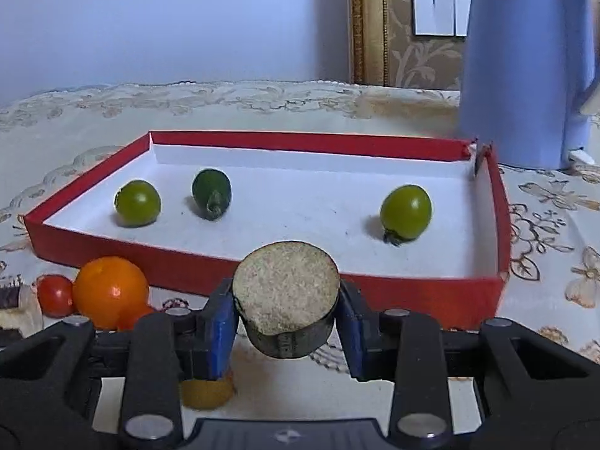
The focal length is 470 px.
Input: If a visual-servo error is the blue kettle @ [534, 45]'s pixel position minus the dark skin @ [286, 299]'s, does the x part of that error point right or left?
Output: right
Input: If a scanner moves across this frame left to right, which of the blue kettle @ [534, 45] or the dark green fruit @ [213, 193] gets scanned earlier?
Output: the dark green fruit
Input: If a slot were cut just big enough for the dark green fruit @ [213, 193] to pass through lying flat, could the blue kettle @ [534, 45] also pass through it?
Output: no
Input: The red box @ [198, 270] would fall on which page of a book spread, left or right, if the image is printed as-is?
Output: left
